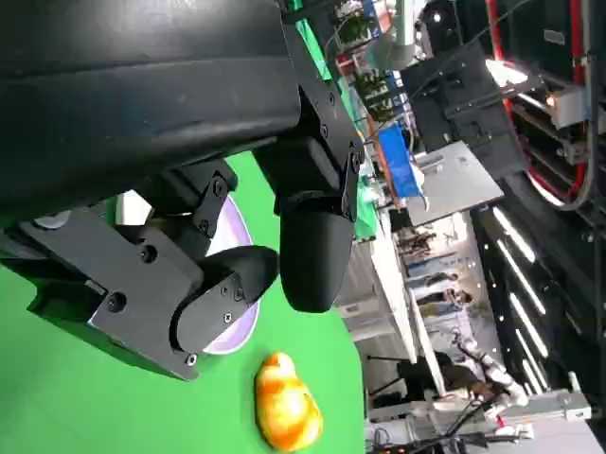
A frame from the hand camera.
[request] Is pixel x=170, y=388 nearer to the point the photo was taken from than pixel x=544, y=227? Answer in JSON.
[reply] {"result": true}
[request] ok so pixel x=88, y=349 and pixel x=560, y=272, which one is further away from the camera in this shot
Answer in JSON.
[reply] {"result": "pixel x=560, y=272"}
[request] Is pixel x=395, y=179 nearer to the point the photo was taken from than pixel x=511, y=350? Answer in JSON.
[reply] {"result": true}
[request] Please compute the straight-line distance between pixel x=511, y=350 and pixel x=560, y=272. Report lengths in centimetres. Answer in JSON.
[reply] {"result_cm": 121.0}
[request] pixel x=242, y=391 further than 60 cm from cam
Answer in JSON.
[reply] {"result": false}
